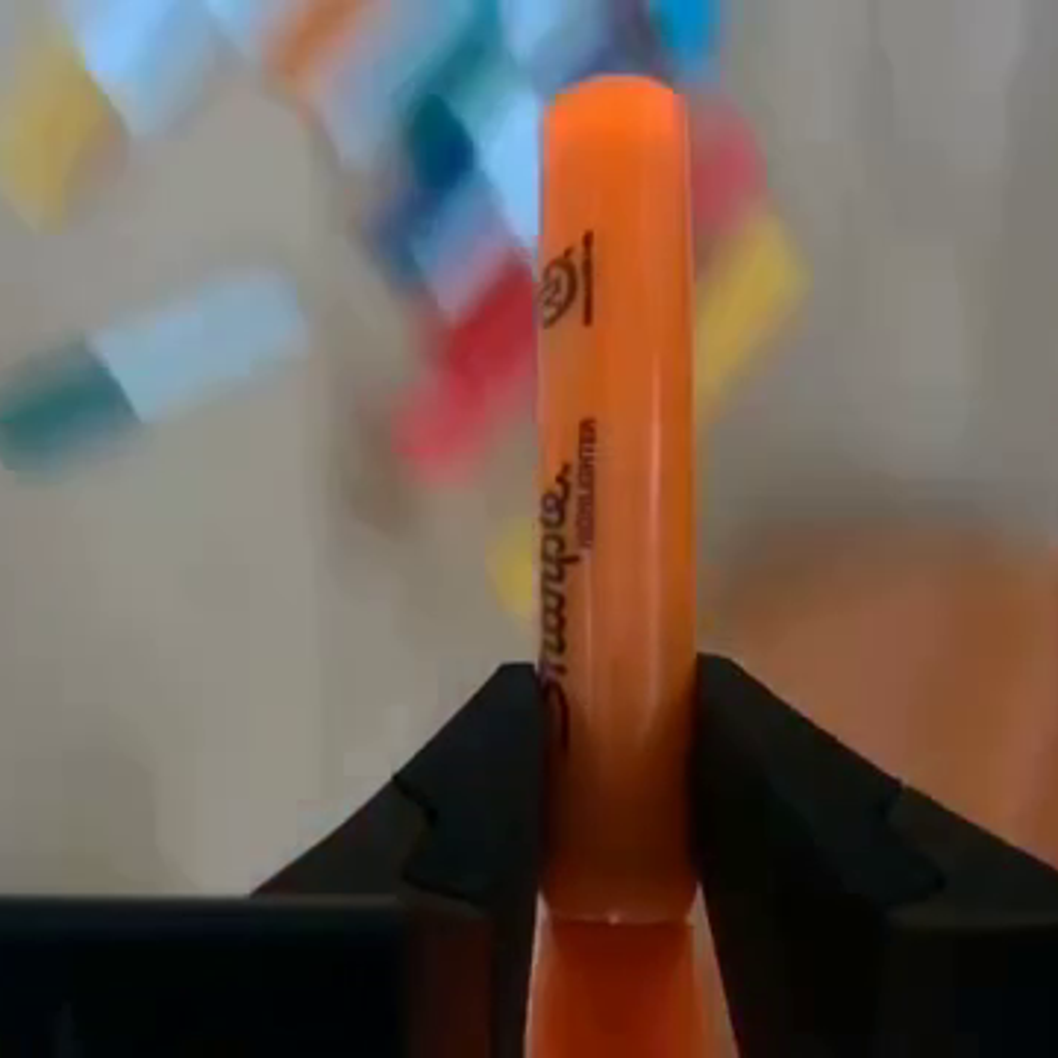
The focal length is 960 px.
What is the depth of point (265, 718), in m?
0.27
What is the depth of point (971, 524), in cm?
29.6
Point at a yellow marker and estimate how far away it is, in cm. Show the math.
Location: (51, 130)
Endpoints: (2, 190), (92, 77)
Span in the image = √((92 − 2)² + (190 − 77)²) = 144 px
Physical span ≈ 3.5 cm
Depth = focal length × physical span / span in the image = 960 × 3.5 / 144 = 23.3 cm
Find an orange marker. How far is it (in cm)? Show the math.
Location: (612, 298)
Endpoints: (615, 77), (615, 921)
Span in the image = 921 − 77 = 844 px
Physical span ≈ 8.4 cm
Depth = focal length × physical span / span in the image = 960 × 8.4 / 844 = 9.6 cm
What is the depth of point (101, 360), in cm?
24.3
